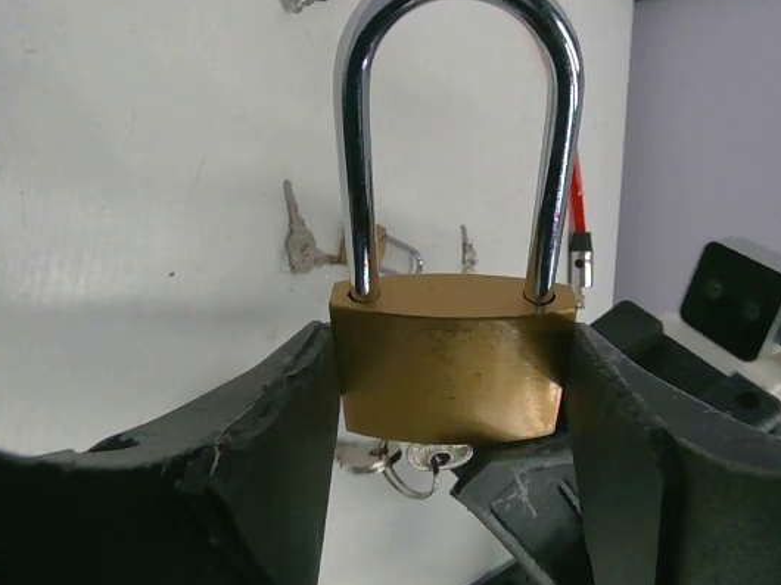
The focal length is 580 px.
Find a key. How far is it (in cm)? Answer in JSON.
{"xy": [302, 252], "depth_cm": 31.8}
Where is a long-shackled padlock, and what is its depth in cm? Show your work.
Location: (453, 358)
Opposite edges: (345, 197), (564, 202)
Size in the image = √((564 − 345)² + (202 − 197)²) = 219 px
Actual size ≈ 4.4 cm
Distance from the camera = focal length × actual size ÷ size in the image = 580 × 4.4 ÷ 219 = 11.7 cm
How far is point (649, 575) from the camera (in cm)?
7.9
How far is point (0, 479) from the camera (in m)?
0.041
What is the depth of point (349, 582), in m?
0.359
